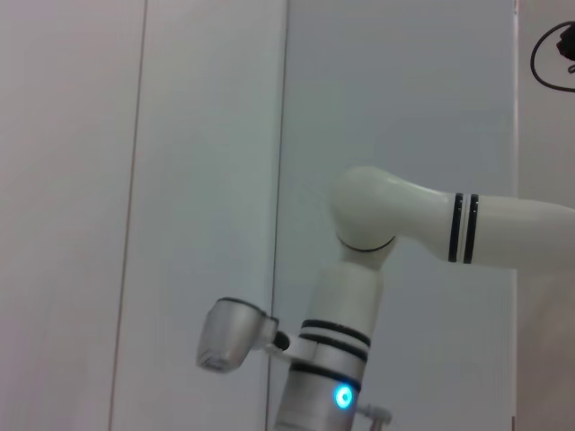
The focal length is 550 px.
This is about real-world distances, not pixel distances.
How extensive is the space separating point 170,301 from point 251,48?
40.8cm

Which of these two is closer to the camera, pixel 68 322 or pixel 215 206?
pixel 68 322

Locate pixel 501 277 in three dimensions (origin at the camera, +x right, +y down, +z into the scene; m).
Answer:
(0.305, 0.083, 0.765)

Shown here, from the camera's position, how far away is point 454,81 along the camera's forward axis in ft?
2.693

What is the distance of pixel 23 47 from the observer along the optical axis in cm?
47.1

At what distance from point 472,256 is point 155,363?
1.196 ft

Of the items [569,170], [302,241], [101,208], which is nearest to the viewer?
[101,208]

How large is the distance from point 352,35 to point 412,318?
456 mm

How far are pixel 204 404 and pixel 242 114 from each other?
0.405m

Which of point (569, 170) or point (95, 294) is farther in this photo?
point (569, 170)

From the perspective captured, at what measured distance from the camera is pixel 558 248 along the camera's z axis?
18.07 inches

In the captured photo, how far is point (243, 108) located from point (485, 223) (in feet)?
1.453

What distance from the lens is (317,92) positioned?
0.894 m

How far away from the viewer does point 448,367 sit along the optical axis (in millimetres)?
771

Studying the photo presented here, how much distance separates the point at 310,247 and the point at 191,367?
27.7 cm

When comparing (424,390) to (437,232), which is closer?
(437,232)

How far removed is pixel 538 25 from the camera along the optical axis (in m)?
1.595

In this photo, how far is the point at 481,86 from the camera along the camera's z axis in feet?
2.650

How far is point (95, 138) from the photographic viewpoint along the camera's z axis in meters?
0.544

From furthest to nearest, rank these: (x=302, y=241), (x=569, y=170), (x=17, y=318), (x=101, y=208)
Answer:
(x=569, y=170)
(x=302, y=241)
(x=101, y=208)
(x=17, y=318)

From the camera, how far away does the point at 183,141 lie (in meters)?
0.675

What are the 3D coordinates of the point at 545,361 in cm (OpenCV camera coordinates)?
(71.8, 39.0, 150.4)

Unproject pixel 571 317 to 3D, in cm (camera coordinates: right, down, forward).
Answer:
(78.6, 26.9, 149.8)
